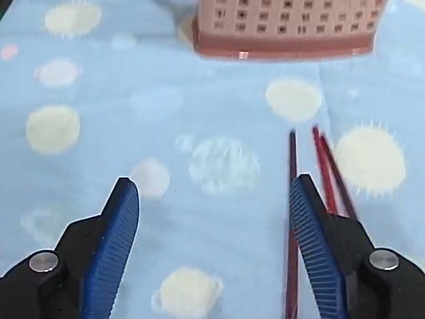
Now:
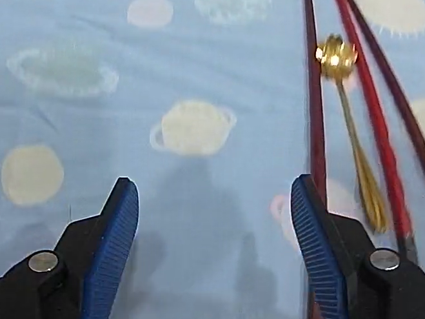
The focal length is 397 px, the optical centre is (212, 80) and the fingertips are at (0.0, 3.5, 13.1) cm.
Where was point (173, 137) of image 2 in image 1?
[170, 302]
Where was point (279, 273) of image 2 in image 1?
out of view
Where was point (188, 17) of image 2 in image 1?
[183, 186]
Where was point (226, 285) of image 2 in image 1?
out of view
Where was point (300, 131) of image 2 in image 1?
[278, 296]
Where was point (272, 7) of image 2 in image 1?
[259, 173]
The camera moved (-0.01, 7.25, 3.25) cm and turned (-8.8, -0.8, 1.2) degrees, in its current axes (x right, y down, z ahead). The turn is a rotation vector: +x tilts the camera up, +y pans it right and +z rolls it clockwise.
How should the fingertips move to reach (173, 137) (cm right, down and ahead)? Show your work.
In image 1: (170, 302)
Lens distortion: too large to triangulate
Estimated depth ≈ 20.3 cm
Right of the camera = (x − centre x) × depth / focal length = (173 − 212) × 20.3 / 397 = -2.0 cm
Down from the camera = (y − centre y) × depth / focal length = (137 − 80) × 20.3 / 397 = 2.9 cm
Offset = (right, down, depth) − fingertips = (-2.0, 2.9, 20.3) − (0.0, 3.5, 13.1) = (-2.0, -0.6, 7.2) cm
If I closed now, would that point be between the fingertips? no
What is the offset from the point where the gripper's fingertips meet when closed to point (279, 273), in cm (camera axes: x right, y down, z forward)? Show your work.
In image 1: out of view, so can't triangulate
Estimated depth ≈ 16.6 cm
Right of the camera ≈ 3.1 cm
Down from the camera ≈ 8.9 cm
Offset = (right, down, depth) − fingertips = (3.1, 8.9, 16.6) − (0.0, 3.5, 13.1) = (3.1, 5.4, 3.5) cm
If I closed now, would that point be between the fingertips? no
